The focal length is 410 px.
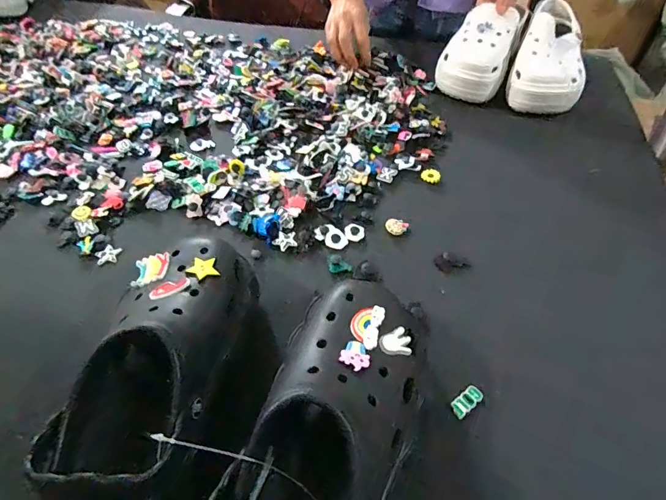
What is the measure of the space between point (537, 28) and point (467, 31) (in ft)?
0.35

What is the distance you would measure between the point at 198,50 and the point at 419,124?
47.7 centimetres

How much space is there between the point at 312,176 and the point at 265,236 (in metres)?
0.11

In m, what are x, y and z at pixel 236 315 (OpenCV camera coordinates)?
(-0.082, 0.055, 0.345)

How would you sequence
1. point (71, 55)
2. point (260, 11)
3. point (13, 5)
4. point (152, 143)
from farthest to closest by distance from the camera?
1. point (260, 11)
2. point (13, 5)
3. point (71, 55)
4. point (152, 143)

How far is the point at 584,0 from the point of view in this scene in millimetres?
2012

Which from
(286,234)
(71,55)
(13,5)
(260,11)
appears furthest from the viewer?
(260,11)

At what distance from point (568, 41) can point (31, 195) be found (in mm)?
841

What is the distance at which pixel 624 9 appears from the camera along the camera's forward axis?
2.07 meters

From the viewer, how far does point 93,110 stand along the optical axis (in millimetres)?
629

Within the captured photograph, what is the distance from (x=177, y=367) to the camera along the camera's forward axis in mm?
268

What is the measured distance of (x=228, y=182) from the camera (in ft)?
1.75

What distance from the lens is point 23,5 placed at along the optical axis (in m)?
0.93

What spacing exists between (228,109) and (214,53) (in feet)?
0.72

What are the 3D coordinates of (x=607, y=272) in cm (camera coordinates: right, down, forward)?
(29.9, 2.4, 44.2)

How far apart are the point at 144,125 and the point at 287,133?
223 mm

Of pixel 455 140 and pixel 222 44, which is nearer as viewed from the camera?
pixel 455 140

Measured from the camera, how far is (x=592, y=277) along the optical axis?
43.9 cm

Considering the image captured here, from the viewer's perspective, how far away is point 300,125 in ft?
2.01

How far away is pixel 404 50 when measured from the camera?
83.4 cm

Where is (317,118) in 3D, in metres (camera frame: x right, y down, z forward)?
(-0.024, -0.201, 0.621)

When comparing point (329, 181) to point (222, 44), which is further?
point (222, 44)

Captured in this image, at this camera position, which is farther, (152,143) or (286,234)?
(152,143)
